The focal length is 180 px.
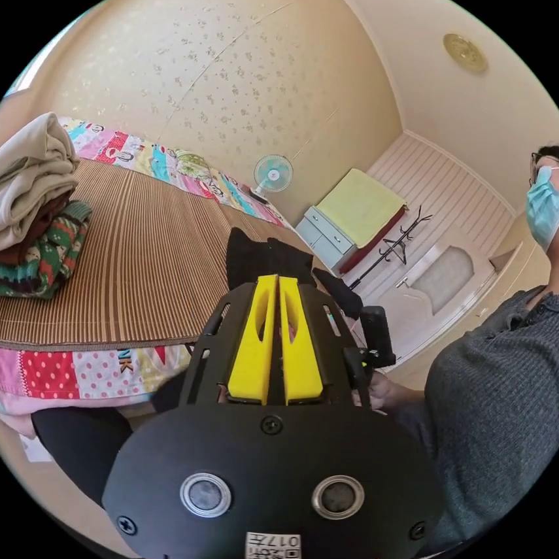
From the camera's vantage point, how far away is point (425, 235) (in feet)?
6.226

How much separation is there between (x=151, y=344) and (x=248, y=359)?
1.010ft

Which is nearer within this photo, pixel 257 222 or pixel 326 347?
pixel 326 347

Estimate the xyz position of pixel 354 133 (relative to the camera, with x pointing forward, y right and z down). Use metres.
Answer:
(1.778, 0.935, -1.836)

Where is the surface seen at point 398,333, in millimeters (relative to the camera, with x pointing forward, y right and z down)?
(2083, 1581, 707)

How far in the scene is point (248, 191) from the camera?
1607 millimetres

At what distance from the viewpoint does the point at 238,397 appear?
5.9 cm

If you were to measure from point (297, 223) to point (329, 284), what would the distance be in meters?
1.630

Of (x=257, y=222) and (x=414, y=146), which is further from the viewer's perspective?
(x=414, y=146)

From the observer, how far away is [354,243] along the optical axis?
2.058m

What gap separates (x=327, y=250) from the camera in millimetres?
2237

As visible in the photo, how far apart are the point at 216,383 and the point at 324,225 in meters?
2.403

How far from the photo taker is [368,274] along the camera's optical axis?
7.657 ft

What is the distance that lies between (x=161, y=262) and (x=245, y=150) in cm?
155.0

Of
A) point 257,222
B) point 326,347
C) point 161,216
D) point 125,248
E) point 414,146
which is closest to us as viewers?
point 326,347

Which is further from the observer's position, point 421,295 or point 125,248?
point 421,295

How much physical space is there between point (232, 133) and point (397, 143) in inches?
99.56

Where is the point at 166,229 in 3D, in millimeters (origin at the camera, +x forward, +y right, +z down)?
(521, -367, -164)

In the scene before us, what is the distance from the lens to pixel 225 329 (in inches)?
3.22

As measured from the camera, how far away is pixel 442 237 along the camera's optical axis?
175.0 cm

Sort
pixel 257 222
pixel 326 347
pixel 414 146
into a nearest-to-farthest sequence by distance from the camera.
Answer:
pixel 326 347 < pixel 257 222 < pixel 414 146

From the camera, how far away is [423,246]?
1908mm

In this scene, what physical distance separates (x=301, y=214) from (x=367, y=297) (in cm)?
146.0
